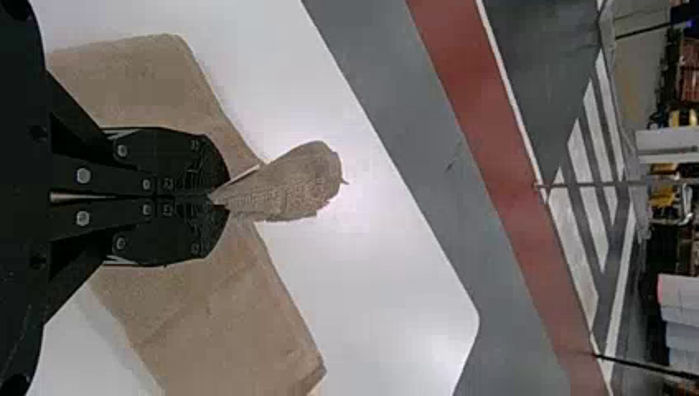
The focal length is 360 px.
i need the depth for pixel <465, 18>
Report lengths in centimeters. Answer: Maybe 247 cm.
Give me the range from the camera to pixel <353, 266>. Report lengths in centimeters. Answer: That's 56 cm.
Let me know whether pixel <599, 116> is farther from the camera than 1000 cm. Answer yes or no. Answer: no
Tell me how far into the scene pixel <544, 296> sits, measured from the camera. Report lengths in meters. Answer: Roughly 3.38 m.
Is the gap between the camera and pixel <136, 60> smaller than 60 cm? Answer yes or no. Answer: yes
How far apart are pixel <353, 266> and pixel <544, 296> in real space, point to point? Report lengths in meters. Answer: Approximately 3.48 m.
